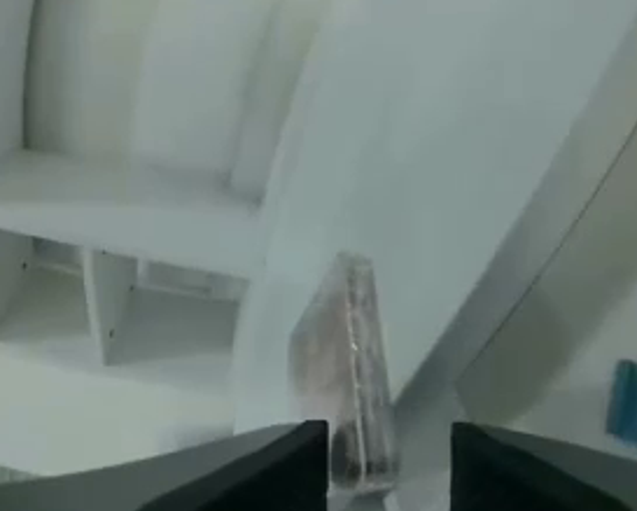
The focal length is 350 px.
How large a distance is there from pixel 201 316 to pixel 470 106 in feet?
2.489

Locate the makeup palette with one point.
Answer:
(341, 353)

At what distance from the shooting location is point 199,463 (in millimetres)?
72

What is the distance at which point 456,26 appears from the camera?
0.353ft

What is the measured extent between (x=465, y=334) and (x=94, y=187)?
60.0cm

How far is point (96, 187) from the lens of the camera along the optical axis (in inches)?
21.84

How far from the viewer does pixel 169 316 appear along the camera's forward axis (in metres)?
0.733

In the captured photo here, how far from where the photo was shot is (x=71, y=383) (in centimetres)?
98.8

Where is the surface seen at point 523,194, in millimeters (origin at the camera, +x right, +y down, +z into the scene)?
(46, -14, 70)

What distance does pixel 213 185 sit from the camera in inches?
26.76

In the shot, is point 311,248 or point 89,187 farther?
point 89,187

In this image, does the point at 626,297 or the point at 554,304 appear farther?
the point at 554,304

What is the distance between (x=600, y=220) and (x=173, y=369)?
691 millimetres

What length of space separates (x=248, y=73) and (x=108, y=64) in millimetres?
249

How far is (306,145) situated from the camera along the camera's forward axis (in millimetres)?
368

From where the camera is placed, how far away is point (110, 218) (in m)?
0.505

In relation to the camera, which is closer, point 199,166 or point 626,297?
point 626,297

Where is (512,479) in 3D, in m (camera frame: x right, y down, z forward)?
(0.041, 0.051, 0.063)
